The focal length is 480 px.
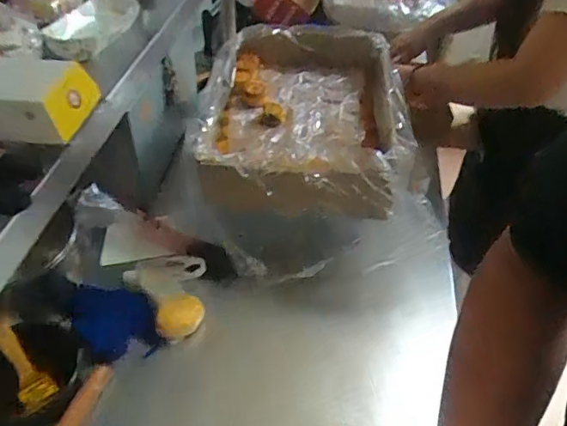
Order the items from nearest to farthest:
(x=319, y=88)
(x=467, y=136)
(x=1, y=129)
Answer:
(x=1, y=129)
(x=319, y=88)
(x=467, y=136)

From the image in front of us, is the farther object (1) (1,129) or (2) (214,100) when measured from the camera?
(2) (214,100)

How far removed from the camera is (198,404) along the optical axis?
937mm

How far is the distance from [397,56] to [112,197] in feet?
2.269

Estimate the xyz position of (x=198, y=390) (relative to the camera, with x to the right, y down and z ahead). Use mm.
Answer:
(-162, 341, 931)

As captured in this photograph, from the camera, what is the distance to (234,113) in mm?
860

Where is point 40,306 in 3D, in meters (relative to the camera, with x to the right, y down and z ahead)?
(-0.349, 0.134, 0.697)

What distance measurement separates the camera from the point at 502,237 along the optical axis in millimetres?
458

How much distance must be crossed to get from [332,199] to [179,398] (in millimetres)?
513

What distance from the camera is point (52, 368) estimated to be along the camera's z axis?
2.074ft

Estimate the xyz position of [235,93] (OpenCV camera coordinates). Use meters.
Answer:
(-0.086, -0.216, 0.875)

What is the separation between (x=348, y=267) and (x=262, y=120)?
0.998ft

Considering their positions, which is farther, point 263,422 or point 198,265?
point 263,422

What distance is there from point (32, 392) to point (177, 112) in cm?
56.8

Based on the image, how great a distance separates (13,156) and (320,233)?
42.5 centimetres

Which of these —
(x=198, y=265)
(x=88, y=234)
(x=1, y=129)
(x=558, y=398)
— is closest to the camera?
(x=558, y=398)

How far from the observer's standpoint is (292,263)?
77.3 centimetres

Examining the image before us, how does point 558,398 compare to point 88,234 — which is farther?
point 88,234

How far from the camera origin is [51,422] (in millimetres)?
616

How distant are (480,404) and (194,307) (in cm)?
42.6

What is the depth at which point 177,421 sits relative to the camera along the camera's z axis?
929 mm

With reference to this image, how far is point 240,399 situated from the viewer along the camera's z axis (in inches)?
37.77

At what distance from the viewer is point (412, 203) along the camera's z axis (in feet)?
2.395
